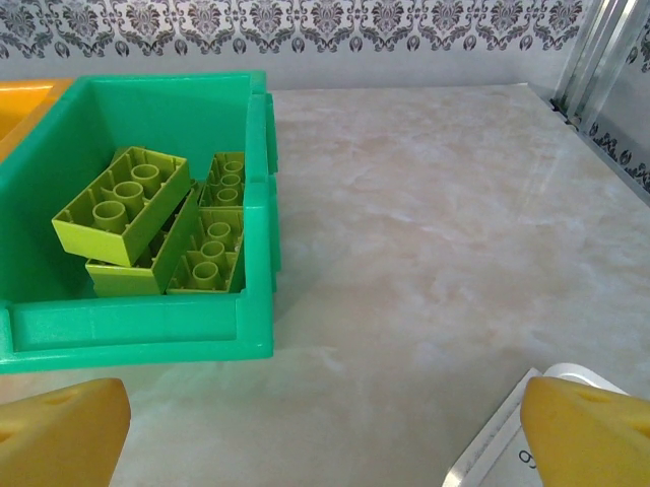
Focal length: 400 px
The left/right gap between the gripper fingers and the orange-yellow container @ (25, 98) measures 19.0 centimeters left.
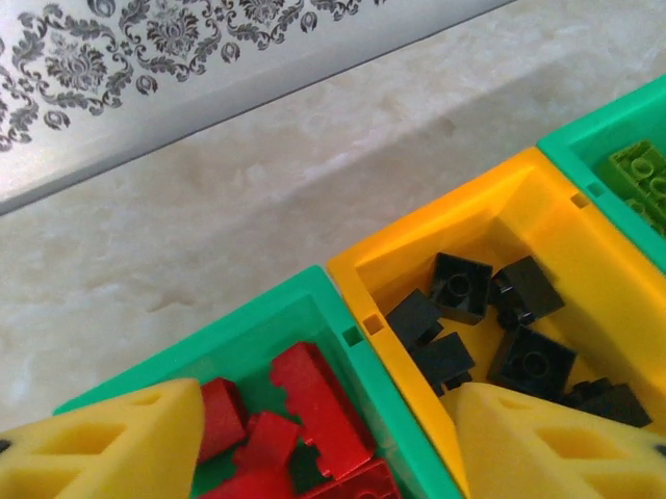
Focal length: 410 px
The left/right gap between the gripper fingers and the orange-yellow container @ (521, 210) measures 10.1 centimeters right.
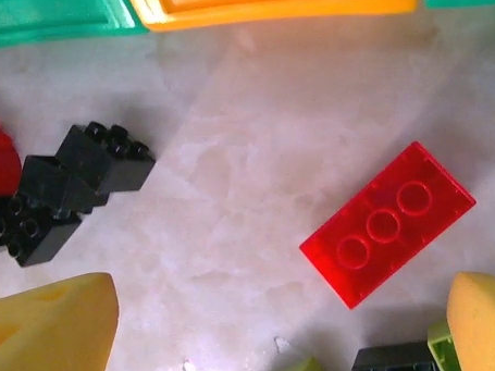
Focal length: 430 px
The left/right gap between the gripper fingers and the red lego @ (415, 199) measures 5.1 centimeters right.
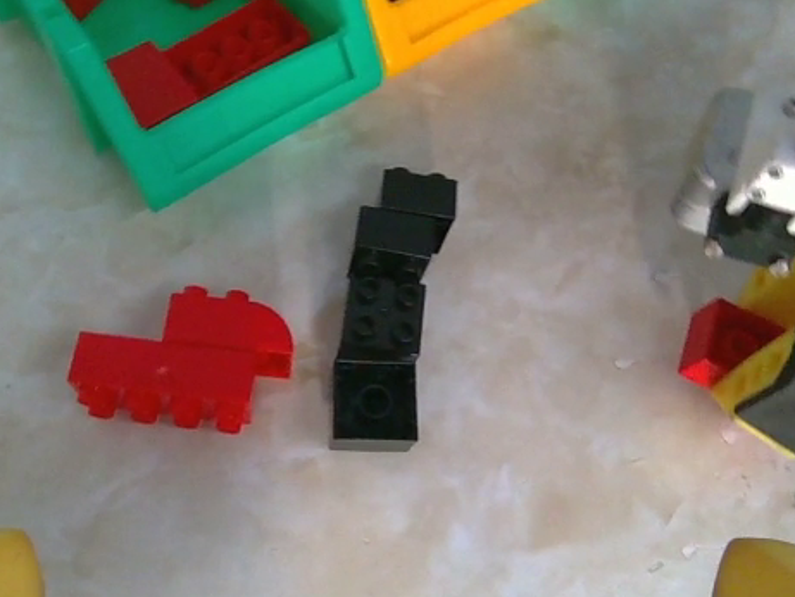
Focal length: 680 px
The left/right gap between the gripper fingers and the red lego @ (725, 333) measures 14.5 centimeters right.
